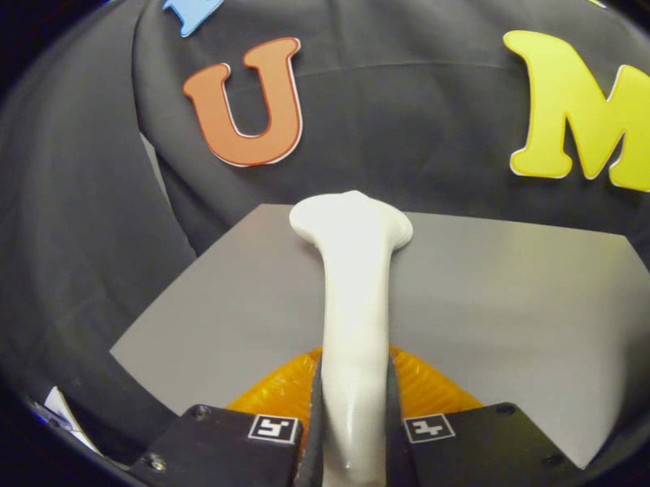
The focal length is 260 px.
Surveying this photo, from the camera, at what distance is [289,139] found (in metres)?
0.450

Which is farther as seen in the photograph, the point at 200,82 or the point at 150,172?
the point at 150,172

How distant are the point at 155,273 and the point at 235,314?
59.8 centimetres

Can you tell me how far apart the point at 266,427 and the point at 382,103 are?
0.450m

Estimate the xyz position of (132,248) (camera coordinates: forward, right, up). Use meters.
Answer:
(0.536, -0.496, -0.015)

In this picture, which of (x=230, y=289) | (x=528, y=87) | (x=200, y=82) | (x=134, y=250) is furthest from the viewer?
(x=134, y=250)

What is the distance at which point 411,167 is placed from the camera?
412 millimetres

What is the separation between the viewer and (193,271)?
221 mm

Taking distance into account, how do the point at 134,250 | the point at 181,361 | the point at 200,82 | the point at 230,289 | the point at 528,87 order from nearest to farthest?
the point at 181,361 < the point at 230,289 < the point at 528,87 < the point at 200,82 < the point at 134,250

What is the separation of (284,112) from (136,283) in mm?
587

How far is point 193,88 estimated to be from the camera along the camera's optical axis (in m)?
0.422

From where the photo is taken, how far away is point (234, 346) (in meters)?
0.147

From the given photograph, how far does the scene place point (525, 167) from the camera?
316 mm

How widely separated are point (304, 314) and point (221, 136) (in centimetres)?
49.7

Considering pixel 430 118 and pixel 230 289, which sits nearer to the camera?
pixel 230 289

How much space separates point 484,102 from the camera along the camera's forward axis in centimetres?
29.0

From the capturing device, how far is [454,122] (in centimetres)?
33.4

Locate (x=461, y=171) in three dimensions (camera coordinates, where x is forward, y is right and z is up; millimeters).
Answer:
(381, 224, 140)

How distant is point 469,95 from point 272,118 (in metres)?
0.344

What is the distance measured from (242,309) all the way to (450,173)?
0.393 metres

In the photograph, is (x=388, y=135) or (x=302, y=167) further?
(x=302, y=167)

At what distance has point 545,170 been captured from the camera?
0.974ft

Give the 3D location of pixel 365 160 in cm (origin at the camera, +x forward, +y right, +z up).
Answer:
(43.4, 6.7, 16.6)
